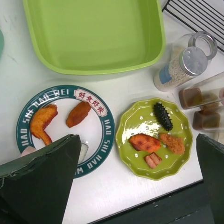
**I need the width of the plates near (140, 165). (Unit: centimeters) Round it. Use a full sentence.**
The plates near (140, 165) measures 19 cm across.

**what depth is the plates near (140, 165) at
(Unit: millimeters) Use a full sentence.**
The z-distance from the camera to the plates near (140, 165) is 480 mm.

